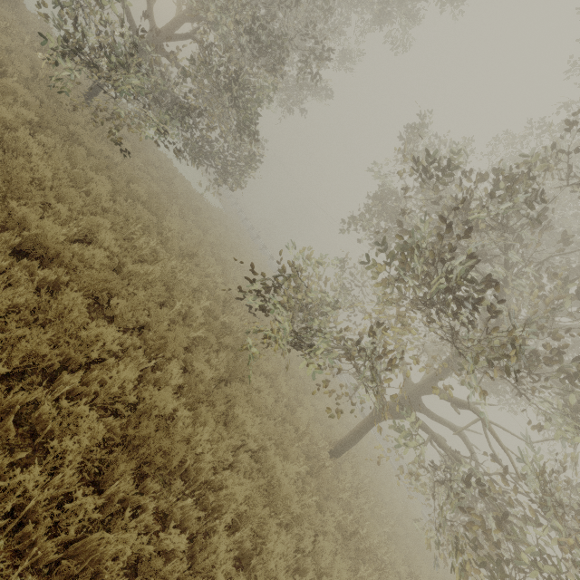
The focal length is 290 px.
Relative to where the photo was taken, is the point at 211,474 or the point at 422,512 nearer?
the point at 211,474

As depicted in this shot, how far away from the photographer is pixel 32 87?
8.14m

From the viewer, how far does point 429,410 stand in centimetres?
909

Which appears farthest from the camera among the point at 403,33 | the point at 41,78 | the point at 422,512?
the point at 422,512

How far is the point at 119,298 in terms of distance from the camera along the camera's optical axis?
5.66m

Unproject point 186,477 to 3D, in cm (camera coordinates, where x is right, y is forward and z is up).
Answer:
(-160, 448, -289)

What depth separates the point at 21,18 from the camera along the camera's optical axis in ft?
36.6

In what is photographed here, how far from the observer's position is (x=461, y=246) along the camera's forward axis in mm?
6637

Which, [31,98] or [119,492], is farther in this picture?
[31,98]

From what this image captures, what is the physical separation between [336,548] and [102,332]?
723 centimetres

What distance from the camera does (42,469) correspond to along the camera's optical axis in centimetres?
305

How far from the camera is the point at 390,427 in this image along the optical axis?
657cm

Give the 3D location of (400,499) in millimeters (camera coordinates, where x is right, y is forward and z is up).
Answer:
(5274, 13891, -10049)

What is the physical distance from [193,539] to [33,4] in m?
28.7

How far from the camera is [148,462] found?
4.05 meters

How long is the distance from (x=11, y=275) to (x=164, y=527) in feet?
13.5

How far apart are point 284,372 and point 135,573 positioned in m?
8.11

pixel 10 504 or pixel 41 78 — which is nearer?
pixel 10 504

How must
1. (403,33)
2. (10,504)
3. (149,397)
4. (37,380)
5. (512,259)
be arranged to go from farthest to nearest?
(403,33), (512,259), (149,397), (37,380), (10,504)

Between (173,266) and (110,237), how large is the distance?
7.87 ft

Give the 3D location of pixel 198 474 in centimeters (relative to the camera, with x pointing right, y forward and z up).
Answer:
(-143, 454, -289)

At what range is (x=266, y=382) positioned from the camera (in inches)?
358
